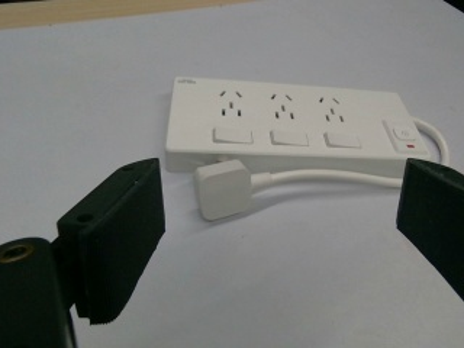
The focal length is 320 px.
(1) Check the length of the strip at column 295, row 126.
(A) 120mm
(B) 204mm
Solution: B
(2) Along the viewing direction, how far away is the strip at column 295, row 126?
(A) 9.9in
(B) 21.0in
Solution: A
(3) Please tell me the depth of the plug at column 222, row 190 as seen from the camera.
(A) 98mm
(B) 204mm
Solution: B
